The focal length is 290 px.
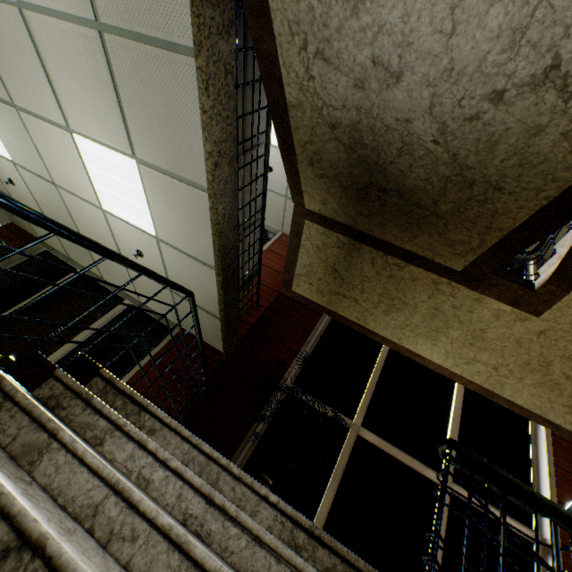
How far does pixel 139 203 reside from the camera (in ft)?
10.9

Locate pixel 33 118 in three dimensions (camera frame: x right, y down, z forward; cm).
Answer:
(-298, -198, 338)

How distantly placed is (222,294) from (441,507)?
2732mm

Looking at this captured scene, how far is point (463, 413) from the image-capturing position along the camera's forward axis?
479 cm

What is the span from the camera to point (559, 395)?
411cm

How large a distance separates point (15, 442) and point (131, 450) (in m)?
0.48

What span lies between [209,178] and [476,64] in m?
1.92

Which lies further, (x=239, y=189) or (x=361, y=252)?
(x=361, y=252)

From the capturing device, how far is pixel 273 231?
23.9 ft

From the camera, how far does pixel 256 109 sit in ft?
9.97

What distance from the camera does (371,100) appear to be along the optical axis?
2.13m

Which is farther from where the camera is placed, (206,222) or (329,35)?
(206,222)

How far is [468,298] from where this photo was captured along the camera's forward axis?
3.90 metres

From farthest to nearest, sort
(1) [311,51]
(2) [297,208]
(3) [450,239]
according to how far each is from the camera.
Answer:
(2) [297,208] → (3) [450,239] → (1) [311,51]

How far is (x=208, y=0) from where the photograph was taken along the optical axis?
1.63 metres

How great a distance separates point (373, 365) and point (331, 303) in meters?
1.35

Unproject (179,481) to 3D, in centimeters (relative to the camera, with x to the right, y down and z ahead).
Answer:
(-53, 97, 142)

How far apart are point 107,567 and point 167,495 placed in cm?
50

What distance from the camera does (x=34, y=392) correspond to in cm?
161

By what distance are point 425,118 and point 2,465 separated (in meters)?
2.89

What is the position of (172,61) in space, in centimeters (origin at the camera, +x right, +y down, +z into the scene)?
(-80, -159, 202)

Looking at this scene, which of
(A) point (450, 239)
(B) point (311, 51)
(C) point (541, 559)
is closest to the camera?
(C) point (541, 559)
